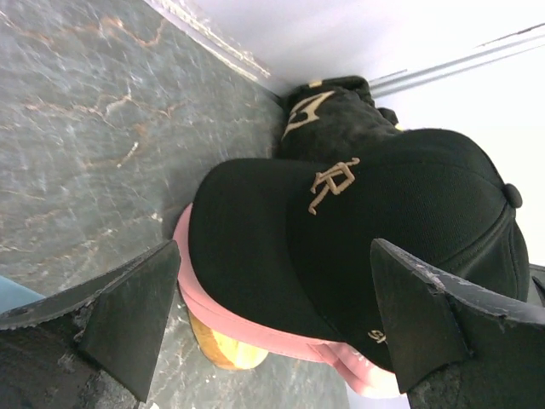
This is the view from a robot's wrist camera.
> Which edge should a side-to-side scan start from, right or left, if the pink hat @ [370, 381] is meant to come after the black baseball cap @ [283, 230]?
left
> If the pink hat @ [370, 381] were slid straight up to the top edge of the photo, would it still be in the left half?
no
